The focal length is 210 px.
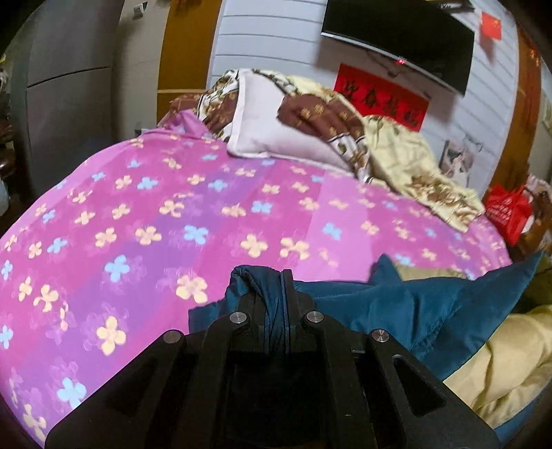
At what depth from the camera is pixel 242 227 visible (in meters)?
0.314

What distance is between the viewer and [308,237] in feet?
1.064

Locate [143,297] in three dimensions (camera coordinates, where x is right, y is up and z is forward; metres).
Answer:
(-0.141, -0.078, 0.190)

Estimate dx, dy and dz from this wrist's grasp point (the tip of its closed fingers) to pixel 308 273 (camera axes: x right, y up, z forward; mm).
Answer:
(46, -26, 137)

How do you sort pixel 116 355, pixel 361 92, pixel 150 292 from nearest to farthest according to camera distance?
pixel 116 355, pixel 150 292, pixel 361 92

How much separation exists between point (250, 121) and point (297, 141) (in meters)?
0.145

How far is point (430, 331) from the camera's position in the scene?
0.448 feet

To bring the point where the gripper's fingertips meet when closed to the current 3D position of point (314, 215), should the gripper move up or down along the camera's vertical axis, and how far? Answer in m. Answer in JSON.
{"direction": "up", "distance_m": 0.054}

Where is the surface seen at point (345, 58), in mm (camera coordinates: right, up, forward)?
(329, 766, 703)

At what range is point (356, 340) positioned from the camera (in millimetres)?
71

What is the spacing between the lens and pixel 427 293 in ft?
0.554

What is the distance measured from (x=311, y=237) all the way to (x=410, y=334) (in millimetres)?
210

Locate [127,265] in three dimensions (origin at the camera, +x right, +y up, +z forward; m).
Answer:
(-0.182, -0.049, 0.216)

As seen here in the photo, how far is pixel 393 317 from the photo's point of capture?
14.8 centimetres

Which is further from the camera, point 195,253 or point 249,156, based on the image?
point 249,156

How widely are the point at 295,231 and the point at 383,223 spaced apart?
20.8cm

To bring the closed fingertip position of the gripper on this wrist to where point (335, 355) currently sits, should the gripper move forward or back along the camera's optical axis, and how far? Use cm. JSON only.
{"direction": "back", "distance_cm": 7.2}

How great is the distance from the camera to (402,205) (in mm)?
502

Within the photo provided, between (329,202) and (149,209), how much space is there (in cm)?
34.2

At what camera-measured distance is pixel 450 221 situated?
1.593ft

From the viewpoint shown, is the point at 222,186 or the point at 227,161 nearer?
the point at 222,186

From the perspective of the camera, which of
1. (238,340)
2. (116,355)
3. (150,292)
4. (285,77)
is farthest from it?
(285,77)

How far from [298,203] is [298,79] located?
18.60 inches

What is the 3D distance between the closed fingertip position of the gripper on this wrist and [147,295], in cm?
15.6

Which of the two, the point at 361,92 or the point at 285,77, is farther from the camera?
the point at 361,92

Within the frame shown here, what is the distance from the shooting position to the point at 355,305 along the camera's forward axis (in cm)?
14.7

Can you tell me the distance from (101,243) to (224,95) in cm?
67.0
